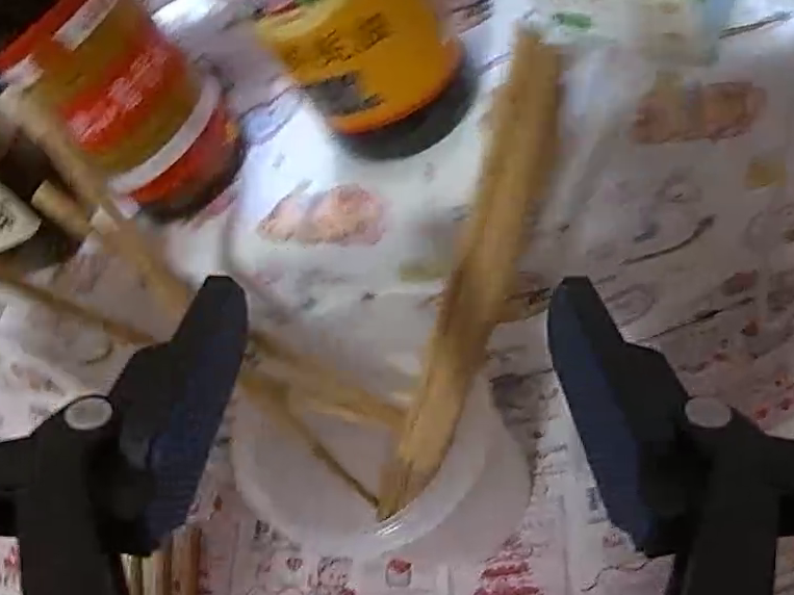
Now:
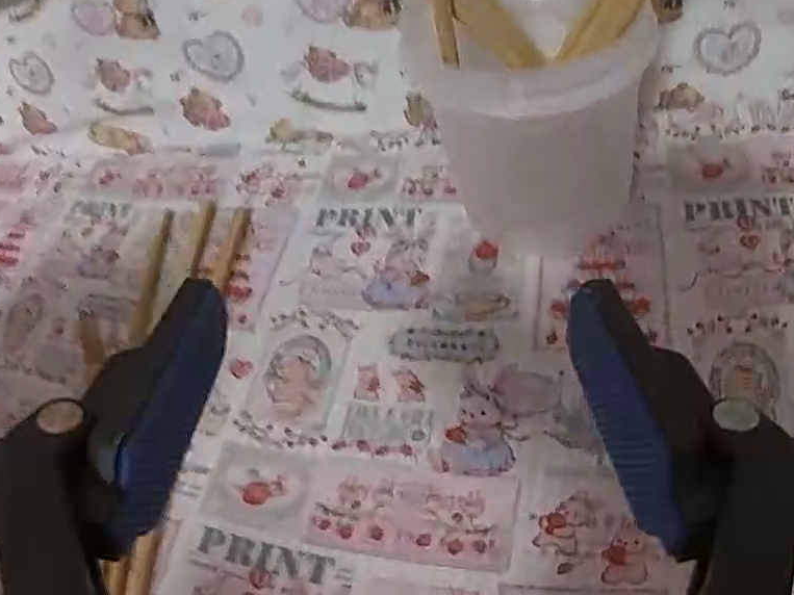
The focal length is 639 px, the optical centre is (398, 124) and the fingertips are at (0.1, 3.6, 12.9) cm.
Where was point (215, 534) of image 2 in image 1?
out of view
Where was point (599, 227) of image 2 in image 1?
[498, 538]
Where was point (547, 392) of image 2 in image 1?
out of view
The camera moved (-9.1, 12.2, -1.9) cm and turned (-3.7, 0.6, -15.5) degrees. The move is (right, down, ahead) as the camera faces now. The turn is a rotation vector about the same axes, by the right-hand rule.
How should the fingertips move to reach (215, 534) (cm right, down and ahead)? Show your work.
Same point in image 1: out of view, so can't triangulate
Depth by eye: about 19.3 cm
Right of the camera: about -6.8 cm
Down from the camera: about 15.2 cm
Offset = (right, down, depth) - fingertips = (-6.8, 15.2, 19.3) - (0.1, 3.6, 12.9) = (-6.9, 11.6, 6.4) cm
Between the fingers? no
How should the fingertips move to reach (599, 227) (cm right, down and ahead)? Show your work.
Same point in image 1: (498, 538)
Lens distortion: too large to triangulate
Depth by eye: about 25.7 cm
Right of the camera: about 8.5 cm
Down from the camera: about 4.3 cm
Offset = (right, down, depth) - fingertips = (8.5, 4.3, 25.7) - (0.1, 3.6, 12.9) = (8.4, 0.7, 12.8) cm
Between the fingers? no
